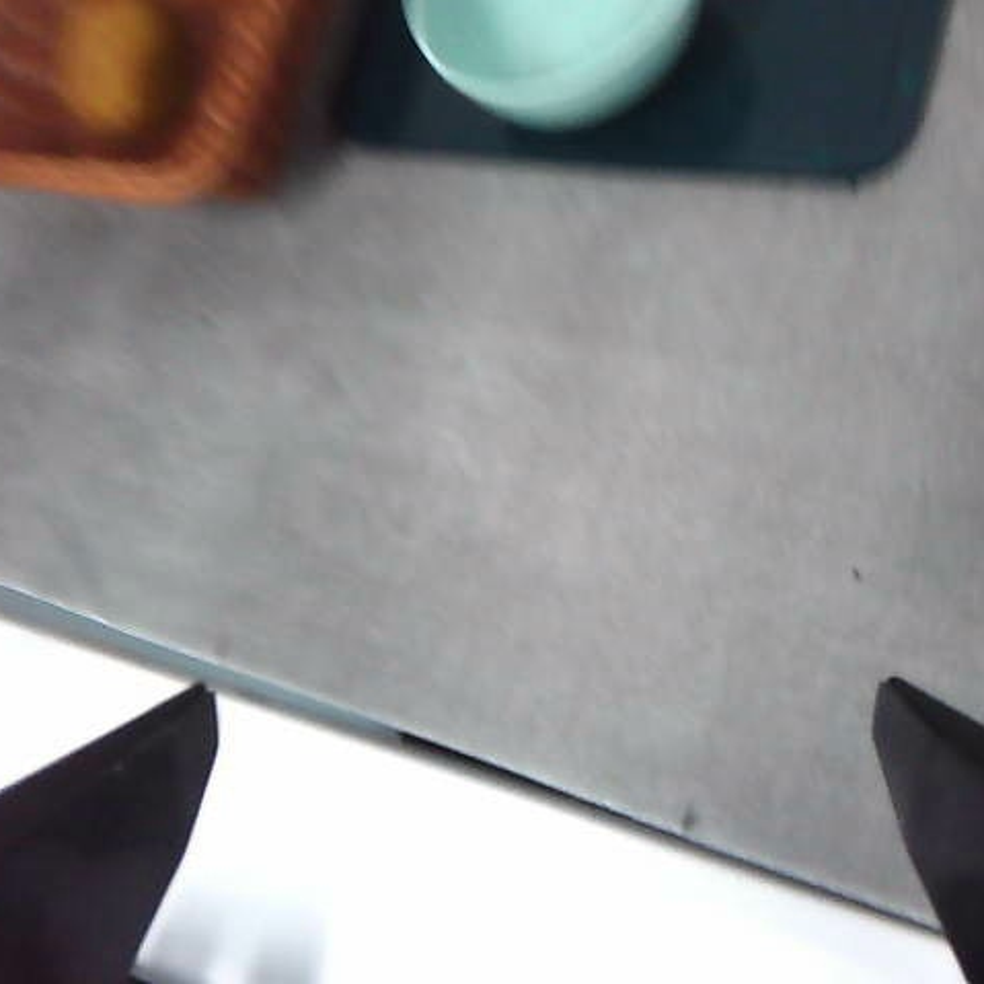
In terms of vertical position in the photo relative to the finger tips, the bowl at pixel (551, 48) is further up.
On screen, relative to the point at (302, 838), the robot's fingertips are higher.
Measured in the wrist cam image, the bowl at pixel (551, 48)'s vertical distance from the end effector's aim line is 10.4 cm up.
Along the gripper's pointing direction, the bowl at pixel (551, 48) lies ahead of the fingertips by 34.5 cm.
